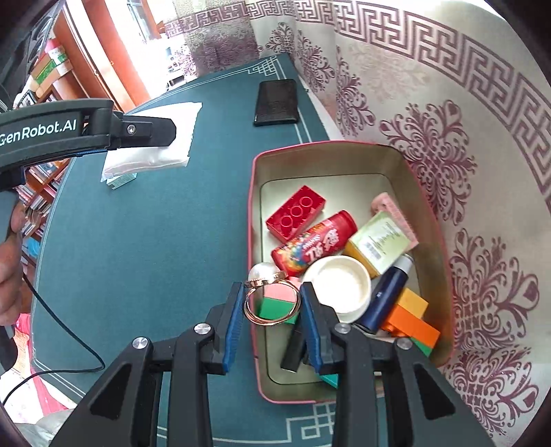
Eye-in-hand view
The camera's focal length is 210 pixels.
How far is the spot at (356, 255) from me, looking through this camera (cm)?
approx. 17.9 cm
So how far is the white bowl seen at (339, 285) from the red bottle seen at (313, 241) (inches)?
approx. 2.1 in
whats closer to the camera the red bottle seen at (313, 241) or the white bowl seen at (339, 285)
the white bowl
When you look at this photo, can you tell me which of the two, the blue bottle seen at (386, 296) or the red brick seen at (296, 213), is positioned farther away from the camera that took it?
the red brick
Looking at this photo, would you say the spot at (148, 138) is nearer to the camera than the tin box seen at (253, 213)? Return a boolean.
true
